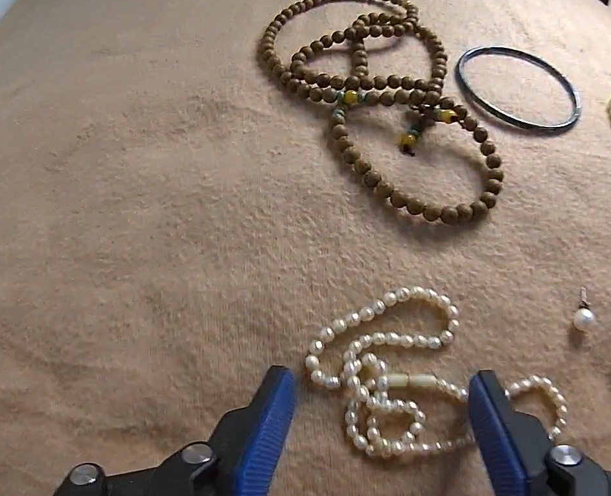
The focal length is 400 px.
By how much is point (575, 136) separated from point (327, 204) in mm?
130

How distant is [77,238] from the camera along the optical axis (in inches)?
5.71

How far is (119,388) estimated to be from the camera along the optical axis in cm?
12.0

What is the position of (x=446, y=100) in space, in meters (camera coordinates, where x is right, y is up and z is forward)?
(0.056, 0.063, 0.151)

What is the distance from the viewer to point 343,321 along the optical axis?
0.410 feet

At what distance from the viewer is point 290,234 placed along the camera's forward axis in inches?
5.55

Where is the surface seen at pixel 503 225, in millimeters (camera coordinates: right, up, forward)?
(75, 10, 139)

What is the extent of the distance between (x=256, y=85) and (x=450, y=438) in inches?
6.49

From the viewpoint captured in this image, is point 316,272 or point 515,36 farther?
point 515,36

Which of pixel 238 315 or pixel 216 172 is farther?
pixel 216 172

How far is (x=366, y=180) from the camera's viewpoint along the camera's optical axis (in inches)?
5.78

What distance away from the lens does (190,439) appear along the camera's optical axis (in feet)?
0.371

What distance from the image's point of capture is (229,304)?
131 mm

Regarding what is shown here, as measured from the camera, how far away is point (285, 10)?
19.8 centimetres

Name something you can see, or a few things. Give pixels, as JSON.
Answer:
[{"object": "white pearl necklace", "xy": [389, 379]}]

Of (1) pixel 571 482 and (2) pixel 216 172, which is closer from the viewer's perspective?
(1) pixel 571 482

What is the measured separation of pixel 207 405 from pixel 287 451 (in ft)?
0.095

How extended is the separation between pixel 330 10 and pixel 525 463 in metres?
0.234
